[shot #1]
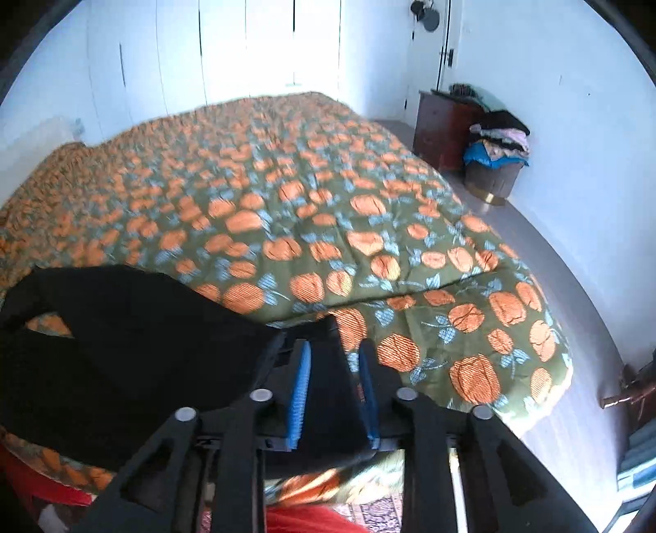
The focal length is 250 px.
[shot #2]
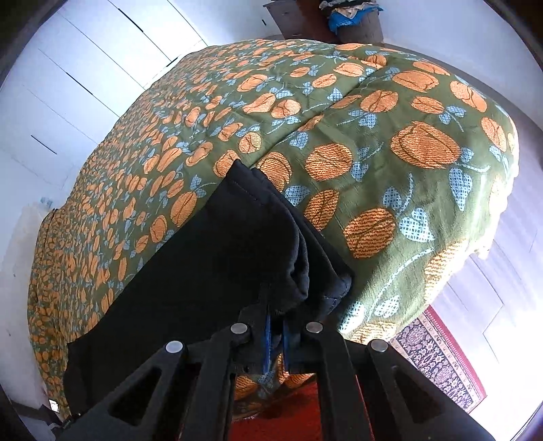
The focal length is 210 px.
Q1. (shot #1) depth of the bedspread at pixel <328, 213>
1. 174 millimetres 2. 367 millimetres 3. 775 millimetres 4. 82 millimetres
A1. 2. 367 millimetres

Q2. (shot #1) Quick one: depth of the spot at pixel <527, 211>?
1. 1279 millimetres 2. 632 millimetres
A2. 1. 1279 millimetres

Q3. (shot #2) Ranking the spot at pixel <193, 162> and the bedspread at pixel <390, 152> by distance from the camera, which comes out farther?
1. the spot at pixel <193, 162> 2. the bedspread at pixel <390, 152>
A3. 1. the spot at pixel <193, 162>

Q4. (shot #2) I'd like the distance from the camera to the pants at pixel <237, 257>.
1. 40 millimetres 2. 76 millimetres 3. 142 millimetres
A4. 3. 142 millimetres

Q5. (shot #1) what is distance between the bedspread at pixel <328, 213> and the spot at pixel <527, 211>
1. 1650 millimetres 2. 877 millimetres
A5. 1. 1650 millimetres

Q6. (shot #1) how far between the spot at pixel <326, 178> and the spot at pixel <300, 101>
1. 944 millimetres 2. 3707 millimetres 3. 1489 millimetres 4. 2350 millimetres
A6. 1. 944 millimetres

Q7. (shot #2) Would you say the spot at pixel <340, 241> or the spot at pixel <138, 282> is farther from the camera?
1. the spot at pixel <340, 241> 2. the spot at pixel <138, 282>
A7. 2. the spot at pixel <138, 282>

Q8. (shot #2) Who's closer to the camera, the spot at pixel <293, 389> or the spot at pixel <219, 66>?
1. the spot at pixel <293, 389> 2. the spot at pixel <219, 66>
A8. 1. the spot at pixel <293, 389>

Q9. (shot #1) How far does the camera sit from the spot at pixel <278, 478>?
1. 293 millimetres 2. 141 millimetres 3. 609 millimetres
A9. 2. 141 millimetres

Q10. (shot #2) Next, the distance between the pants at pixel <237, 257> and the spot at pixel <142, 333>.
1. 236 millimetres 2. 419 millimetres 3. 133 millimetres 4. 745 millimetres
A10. 3. 133 millimetres

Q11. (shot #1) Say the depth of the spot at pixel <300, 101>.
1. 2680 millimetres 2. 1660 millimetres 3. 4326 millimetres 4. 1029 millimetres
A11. 4. 1029 millimetres

